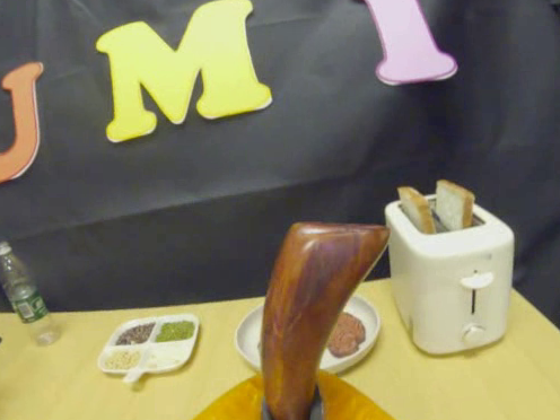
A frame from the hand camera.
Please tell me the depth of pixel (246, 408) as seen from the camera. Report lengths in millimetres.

107

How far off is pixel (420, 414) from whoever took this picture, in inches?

11.8

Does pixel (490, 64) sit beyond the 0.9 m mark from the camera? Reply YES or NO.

NO

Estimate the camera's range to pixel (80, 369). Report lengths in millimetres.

467

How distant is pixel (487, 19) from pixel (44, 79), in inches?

41.2

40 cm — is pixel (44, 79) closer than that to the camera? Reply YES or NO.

NO

